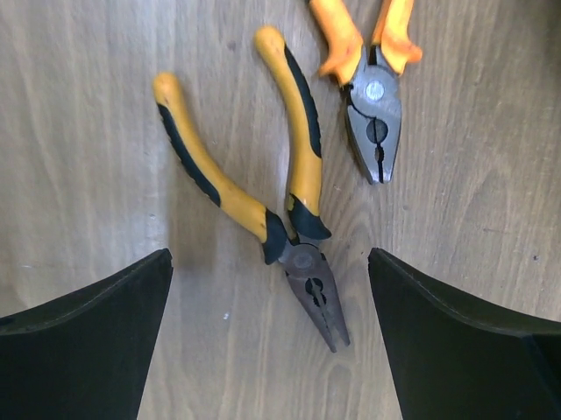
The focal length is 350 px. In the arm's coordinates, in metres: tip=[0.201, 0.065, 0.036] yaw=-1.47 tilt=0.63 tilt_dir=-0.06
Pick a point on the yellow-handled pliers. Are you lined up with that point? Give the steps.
Yellow-handled pliers: at (304, 262)
Where the gripper would land if it went straight down: (266, 246)
Gap right in the image ≈ 0.018 m
Gap up in the image ≈ -0.010 m
Image right, in the arm's axes = (cos(yaw), sin(yaw)) = (cos(-1.47), sin(-1.47)) = (0.101, -0.995)
Image up, in the arm's axes = (-sin(yaw), cos(yaw)) = (0.995, 0.101)
Move = gap right × image right + gap up × image up = 0.018 × (0.101, -0.995) + (-0.010) × (0.995, 0.101) = (-0.008, -0.019) m
Goal = tip + move = (0.201, 0.065) + (-0.008, -0.019) = (0.193, 0.046) m
Distance to move = √((-0.008)² + (-0.019)²) = 0.021 m
Lined up (within 0.02 m)? 0.021 ≥ 0.02, so no
